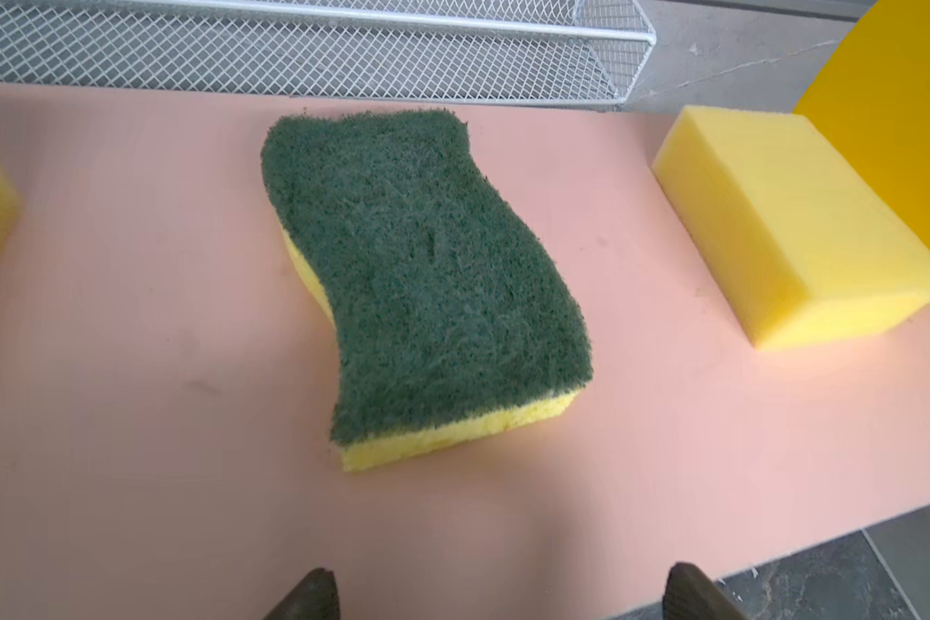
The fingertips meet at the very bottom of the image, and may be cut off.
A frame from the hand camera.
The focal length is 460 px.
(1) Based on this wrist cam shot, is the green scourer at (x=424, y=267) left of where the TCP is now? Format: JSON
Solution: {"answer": true}
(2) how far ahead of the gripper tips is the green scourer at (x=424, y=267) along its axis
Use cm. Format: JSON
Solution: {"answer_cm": 5.9}
